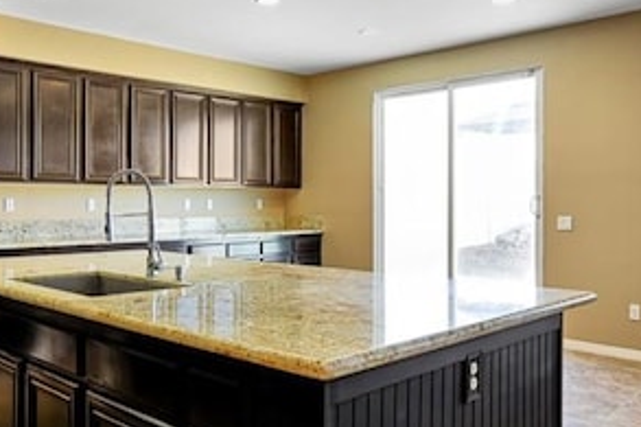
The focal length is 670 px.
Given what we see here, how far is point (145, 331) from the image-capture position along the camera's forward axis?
5.54ft

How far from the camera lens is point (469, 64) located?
6206mm

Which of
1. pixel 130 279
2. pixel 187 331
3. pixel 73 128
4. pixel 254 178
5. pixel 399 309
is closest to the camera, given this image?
pixel 187 331

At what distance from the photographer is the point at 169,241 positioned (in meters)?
6.03

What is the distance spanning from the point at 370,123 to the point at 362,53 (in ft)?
2.50

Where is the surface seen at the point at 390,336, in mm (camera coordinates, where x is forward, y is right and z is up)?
(1547, 157, -283)

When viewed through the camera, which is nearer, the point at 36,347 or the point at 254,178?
the point at 36,347

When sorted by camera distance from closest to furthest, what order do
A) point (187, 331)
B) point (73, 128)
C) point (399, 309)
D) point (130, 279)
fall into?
point (187, 331)
point (399, 309)
point (130, 279)
point (73, 128)

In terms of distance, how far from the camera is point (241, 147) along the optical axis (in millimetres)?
7050

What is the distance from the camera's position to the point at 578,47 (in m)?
5.53

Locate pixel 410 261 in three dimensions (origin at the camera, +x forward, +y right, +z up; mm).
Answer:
(6751, 876, -488)

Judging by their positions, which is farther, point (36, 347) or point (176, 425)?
point (36, 347)

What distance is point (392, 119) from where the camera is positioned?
6906mm

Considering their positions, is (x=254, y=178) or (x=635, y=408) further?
(x=254, y=178)

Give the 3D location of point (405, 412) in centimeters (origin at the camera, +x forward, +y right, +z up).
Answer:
(156, 19, -46)

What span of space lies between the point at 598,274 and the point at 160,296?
13.8 feet

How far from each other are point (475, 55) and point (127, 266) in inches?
163

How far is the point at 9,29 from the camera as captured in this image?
521cm

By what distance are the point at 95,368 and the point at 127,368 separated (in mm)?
205

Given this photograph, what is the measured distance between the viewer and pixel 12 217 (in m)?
5.54

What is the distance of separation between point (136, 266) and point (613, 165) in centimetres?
386

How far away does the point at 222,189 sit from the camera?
23.9 feet

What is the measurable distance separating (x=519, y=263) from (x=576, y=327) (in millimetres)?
696
